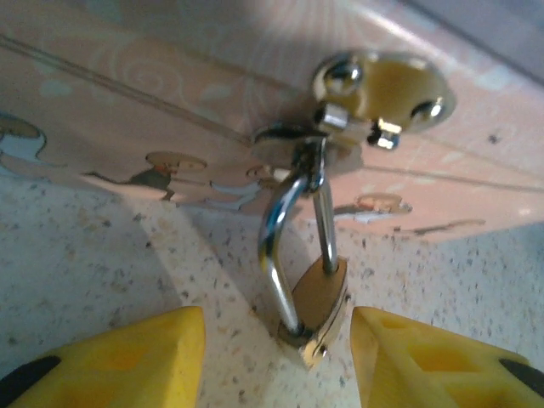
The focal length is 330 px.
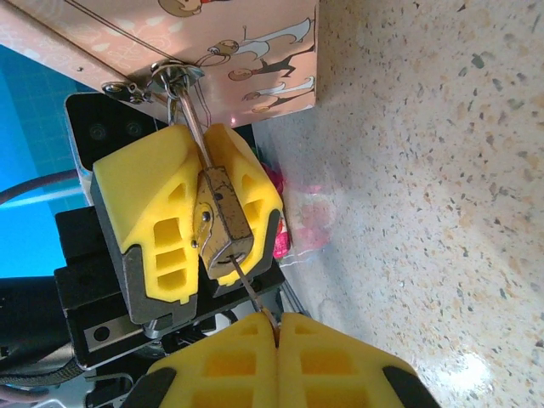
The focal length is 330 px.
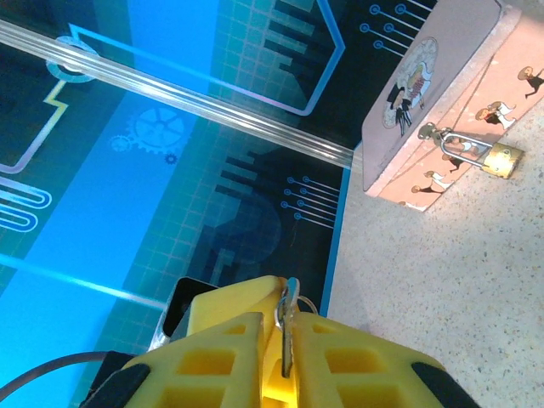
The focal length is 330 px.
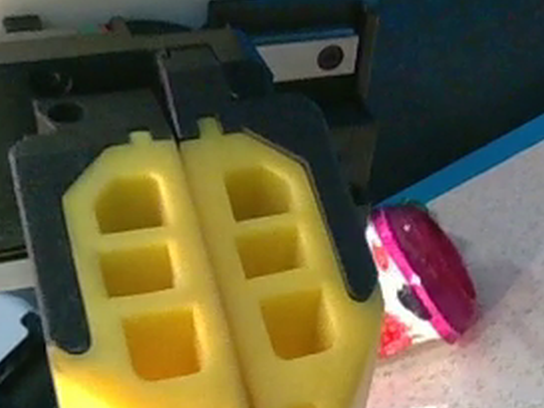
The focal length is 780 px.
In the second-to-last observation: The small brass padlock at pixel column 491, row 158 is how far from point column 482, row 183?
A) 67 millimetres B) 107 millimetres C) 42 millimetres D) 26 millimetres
C) 42 millimetres
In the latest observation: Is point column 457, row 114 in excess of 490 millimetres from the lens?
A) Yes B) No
A) Yes
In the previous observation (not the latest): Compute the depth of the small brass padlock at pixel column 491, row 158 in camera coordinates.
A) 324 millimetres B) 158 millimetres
A) 324 millimetres
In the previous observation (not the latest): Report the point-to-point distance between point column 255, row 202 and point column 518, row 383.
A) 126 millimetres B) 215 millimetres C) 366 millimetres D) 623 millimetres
D) 623 millimetres
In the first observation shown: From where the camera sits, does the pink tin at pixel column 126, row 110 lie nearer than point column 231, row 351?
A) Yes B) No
A) Yes
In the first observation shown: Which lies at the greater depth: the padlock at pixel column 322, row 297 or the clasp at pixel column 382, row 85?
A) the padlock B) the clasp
A) the padlock
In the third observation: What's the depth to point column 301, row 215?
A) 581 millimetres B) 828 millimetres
B) 828 millimetres
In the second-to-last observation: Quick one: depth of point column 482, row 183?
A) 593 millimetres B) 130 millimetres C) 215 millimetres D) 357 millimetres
D) 357 millimetres
